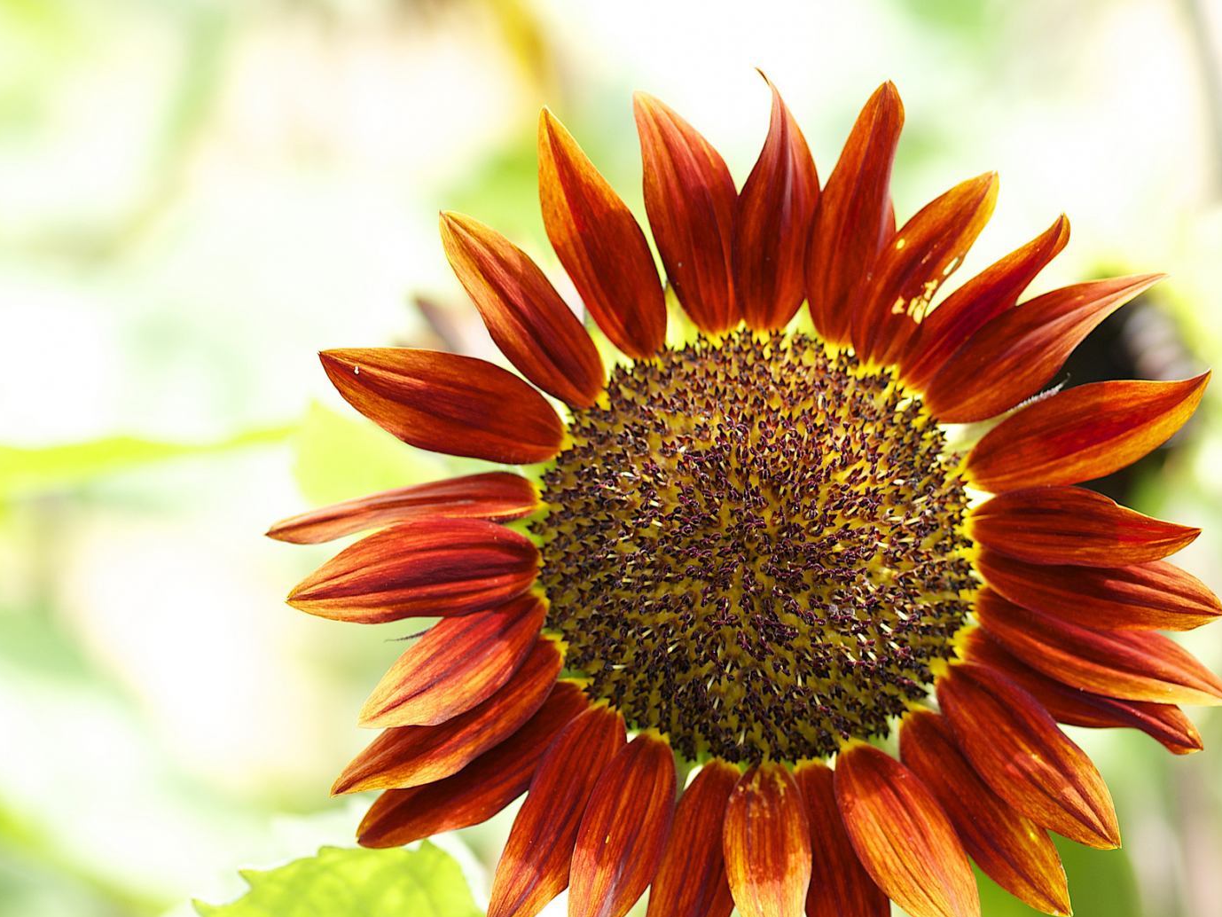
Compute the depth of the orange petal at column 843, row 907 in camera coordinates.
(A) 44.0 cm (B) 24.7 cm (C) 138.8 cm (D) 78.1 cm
B
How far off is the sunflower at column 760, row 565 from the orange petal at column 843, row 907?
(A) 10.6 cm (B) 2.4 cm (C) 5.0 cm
C
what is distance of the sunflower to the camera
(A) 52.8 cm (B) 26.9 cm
B
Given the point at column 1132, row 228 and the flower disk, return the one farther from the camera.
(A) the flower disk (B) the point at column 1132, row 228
B
